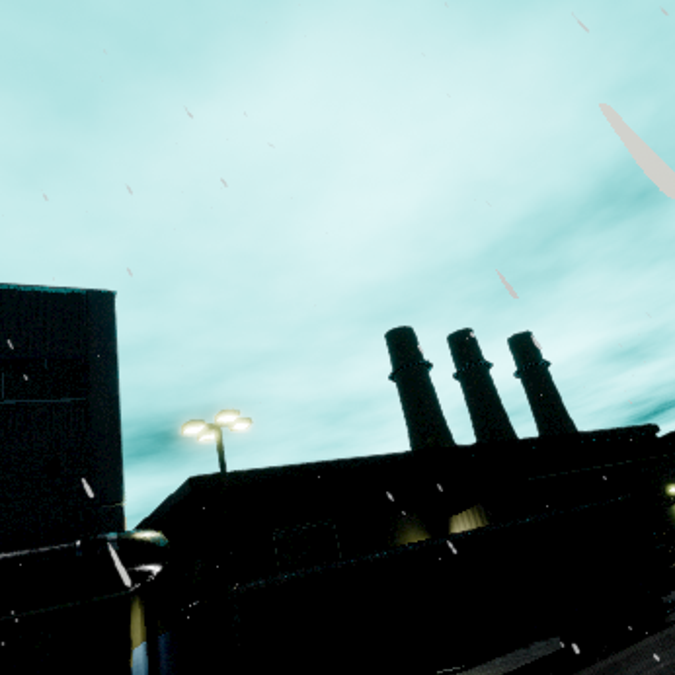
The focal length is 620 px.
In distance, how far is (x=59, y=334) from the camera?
22379mm

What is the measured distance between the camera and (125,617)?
19661 mm

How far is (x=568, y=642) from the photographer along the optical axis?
70.3 ft

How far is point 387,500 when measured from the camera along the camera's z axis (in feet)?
124

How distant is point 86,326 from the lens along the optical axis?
22754 millimetres

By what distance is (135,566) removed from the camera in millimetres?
19447

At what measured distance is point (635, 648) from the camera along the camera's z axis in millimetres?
18633

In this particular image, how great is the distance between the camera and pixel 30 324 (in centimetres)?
2203

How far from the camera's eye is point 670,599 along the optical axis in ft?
83.7
